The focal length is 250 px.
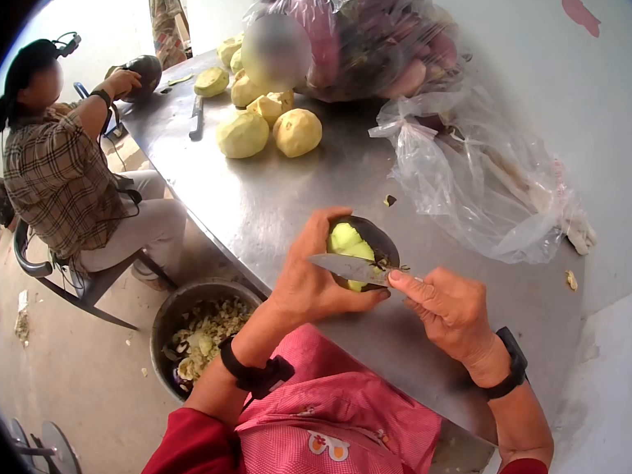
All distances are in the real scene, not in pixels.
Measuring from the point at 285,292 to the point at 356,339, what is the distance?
11.4 cm

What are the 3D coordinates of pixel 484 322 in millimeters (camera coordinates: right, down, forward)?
(173, 89, 209)

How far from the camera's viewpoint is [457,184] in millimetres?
392

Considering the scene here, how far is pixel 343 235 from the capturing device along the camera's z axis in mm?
249

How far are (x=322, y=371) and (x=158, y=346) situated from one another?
2.702ft

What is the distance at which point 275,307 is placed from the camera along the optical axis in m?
0.254

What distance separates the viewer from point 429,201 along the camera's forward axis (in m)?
0.363

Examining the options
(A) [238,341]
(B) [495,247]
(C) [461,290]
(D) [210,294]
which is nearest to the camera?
(C) [461,290]

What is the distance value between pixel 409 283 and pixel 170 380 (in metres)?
1.060

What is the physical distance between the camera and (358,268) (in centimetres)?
23.4

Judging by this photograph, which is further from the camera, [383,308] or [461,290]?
[383,308]

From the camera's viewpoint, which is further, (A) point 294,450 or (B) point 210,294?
(B) point 210,294

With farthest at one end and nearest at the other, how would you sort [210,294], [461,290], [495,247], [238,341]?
[210,294] → [495,247] → [238,341] → [461,290]

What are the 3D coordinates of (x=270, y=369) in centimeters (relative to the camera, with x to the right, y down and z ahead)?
(-6.2, 17.0, 29.3)

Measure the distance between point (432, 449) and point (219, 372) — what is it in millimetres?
485

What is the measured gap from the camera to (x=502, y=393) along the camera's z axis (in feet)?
0.614

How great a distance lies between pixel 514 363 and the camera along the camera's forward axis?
195mm

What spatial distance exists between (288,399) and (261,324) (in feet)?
0.758

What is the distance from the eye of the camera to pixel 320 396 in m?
0.398

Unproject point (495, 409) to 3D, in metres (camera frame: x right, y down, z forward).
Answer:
(0.211, 0.209, 0.192)

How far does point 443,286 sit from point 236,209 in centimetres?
30.3

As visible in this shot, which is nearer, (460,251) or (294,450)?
(294,450)

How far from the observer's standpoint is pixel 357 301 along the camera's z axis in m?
0.243
